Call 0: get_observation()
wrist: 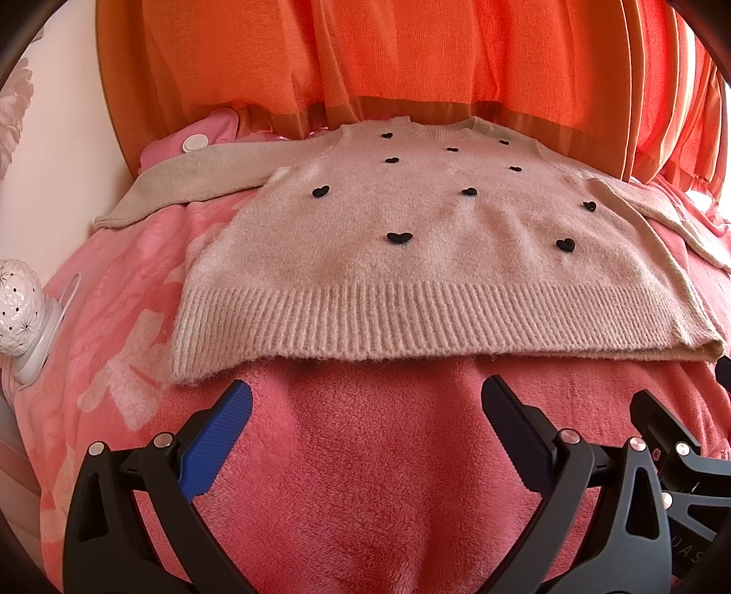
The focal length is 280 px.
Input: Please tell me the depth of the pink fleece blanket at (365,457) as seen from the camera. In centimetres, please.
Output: Approx. 11.3 centimeters.
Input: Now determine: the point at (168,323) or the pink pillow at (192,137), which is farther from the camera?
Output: The pink pillow at (192,137).
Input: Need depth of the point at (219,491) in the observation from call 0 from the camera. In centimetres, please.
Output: Approx. 9.8 centimeters.
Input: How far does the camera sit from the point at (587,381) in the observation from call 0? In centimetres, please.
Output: Approx. 12.5 centimeters.
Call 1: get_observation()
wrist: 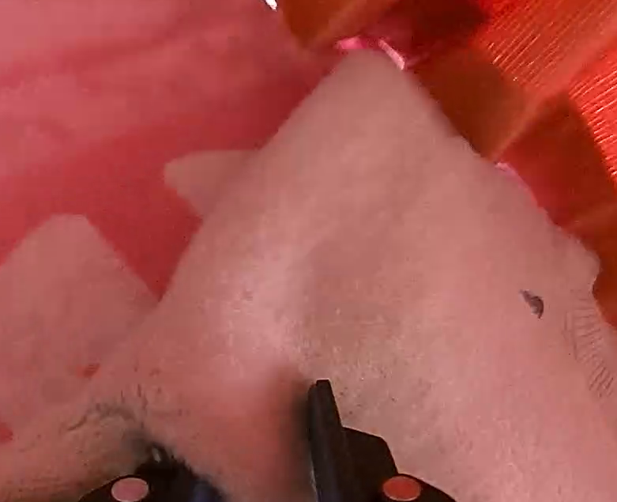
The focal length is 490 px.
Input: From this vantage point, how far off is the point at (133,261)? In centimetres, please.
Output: Approx. 13.1 centimeters.
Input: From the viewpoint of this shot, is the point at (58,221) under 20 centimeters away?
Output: Yep.
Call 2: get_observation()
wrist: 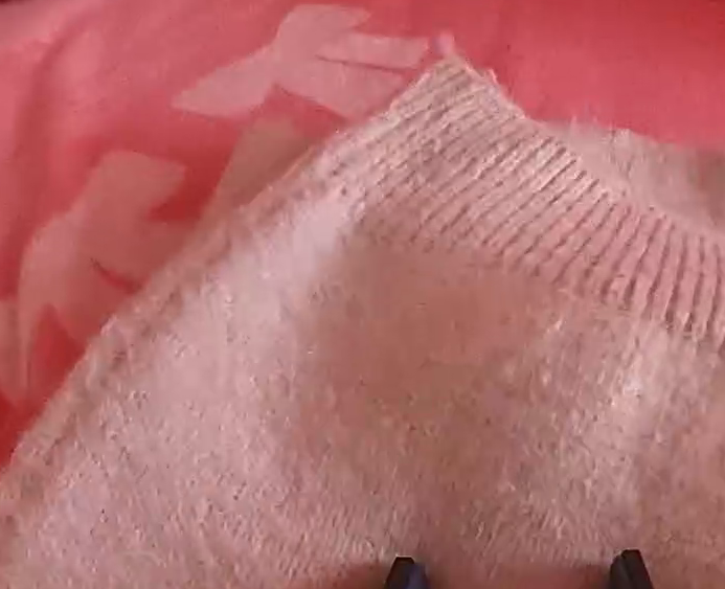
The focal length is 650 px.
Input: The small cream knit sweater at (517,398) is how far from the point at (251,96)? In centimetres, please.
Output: Approx. 18.5 centimeters.
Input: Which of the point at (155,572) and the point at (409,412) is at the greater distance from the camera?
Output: The point at (409,412).
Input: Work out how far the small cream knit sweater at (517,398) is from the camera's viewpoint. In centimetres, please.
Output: Approx. 13.7 centimeters.
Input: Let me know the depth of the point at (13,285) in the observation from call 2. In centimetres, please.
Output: Approx. 19.4 centimeters.
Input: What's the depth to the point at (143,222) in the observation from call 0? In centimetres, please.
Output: Approx. 31.4 centimeters.
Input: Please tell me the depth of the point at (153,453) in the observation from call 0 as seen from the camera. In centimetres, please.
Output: Approx. 5.6 centimeters.
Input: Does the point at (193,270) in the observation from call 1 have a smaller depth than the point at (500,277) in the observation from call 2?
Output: Yep.
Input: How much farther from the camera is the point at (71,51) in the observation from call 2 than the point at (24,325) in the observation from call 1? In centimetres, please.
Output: 19.8 centimeters.
